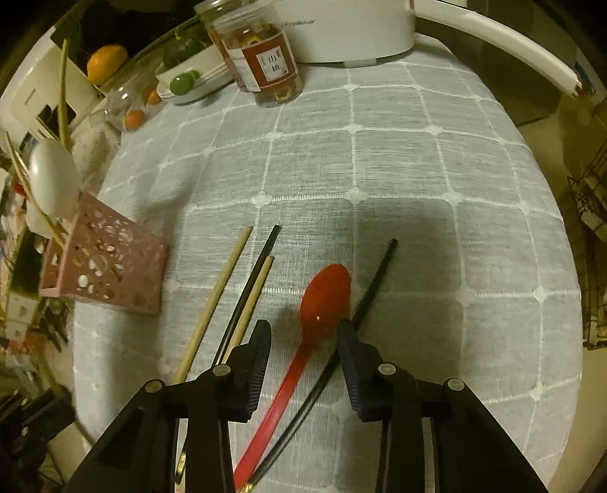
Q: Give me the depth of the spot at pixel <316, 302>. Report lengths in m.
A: 0.137 metres
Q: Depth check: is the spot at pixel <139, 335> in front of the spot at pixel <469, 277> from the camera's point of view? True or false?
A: False
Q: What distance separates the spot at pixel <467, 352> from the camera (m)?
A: 0.110 metres
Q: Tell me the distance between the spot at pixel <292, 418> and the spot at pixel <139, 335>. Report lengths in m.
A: 0.156 metres
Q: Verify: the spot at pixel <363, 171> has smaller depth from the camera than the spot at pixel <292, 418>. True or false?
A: False
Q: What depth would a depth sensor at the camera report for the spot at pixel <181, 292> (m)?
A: 0.169 metres
